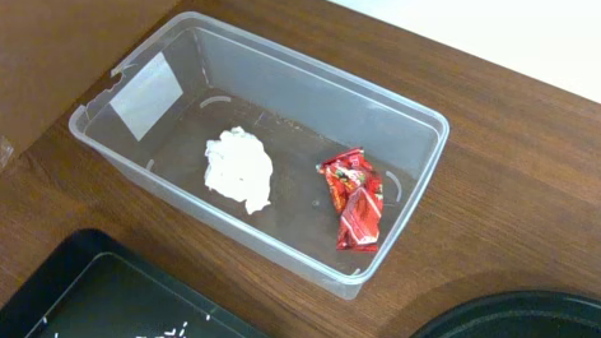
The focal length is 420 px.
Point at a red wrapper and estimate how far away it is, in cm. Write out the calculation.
Location: (352, 176)
Edge pixels: (344, 153), (368, 250)
Size in the image = sqrt((368 - 344)^2 + (250 - 153)^2) = 100 px
True size: about 10.9 cm
Depth = focal length * true size / size in the image = 420 * 10.9 / 100 = 45.8 cm
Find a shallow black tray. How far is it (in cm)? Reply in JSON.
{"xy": [97, 300], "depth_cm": 40.0}
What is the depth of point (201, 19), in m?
0.434
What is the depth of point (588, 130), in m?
0.497
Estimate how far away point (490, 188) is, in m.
0.463
